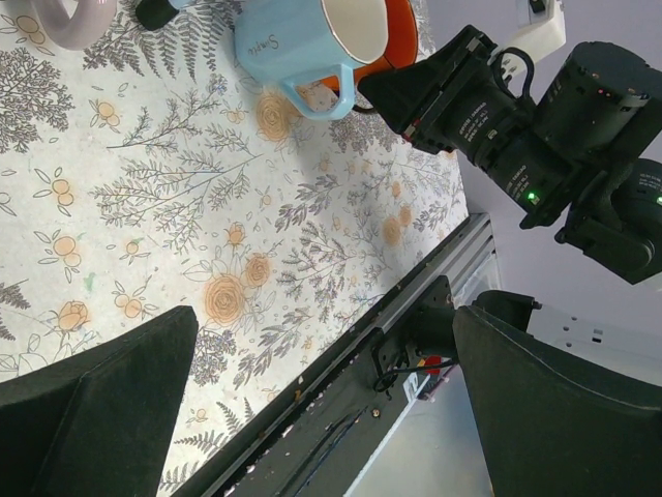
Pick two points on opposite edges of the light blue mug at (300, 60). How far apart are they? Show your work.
Real size ~ 11.4 cm
Opposite edges: (238, 60), (374, 60)
Size in the image = 374 - 238 = 136 px
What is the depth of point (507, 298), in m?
0.504
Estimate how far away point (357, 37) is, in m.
0.341
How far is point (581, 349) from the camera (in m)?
0.445
